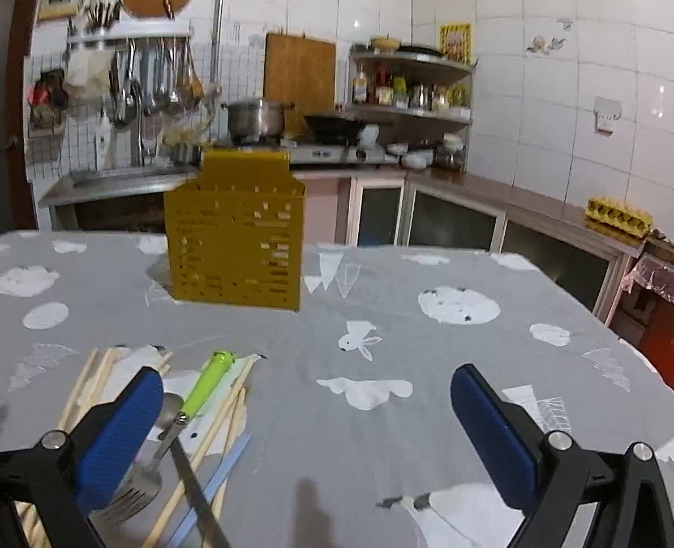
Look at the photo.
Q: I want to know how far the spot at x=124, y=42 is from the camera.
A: approx. 105.3 centimeters
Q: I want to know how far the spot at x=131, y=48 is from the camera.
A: approx. 108.4 centimeters
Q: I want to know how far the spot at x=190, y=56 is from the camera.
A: approx. 128.6 centimeters
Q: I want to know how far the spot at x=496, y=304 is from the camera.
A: approx. 43.5 centimeters
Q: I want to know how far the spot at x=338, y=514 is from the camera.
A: approx. 17.3 centimeters
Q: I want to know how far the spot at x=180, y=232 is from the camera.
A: approx. 35.0 centimeters
